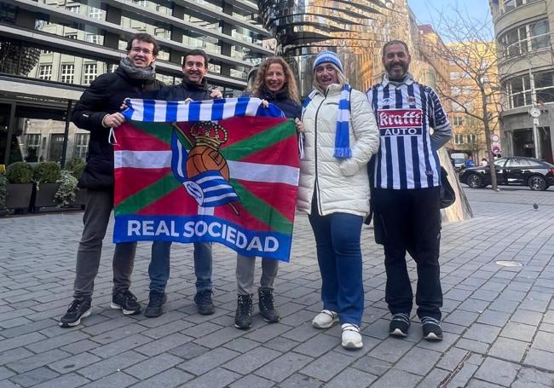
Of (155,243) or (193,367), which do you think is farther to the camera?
(155,243)

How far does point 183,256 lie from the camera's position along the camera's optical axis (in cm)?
611

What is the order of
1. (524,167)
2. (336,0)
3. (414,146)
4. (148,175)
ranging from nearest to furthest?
(414,146) < (148,175) < (336,0) < (524,167)

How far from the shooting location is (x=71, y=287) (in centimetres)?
442

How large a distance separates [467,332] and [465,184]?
82.7ft

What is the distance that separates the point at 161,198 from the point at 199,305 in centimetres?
105

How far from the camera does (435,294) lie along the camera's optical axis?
10.3ft

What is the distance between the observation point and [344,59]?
9.29m

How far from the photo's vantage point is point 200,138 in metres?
3.65

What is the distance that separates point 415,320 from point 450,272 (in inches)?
73.0

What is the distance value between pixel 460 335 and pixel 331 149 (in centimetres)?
177

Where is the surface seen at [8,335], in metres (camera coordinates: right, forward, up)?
(-2.11, 3.11, -1.11)

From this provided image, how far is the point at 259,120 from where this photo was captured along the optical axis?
352 centimetres

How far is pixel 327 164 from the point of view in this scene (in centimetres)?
314

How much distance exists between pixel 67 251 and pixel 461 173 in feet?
77.6

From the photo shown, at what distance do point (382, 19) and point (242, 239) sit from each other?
804cm

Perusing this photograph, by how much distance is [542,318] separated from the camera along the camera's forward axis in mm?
3400

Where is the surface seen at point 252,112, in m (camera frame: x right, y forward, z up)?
(-0.21, 3.46, 0.71)

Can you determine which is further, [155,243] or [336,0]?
[336,0]

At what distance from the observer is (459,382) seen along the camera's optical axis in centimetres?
239

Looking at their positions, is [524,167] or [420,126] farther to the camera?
[524,167]

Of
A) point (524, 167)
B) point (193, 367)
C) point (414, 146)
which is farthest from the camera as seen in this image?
point (524, 167)

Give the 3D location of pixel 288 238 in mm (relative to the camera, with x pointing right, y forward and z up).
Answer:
(97, 3312, -372)
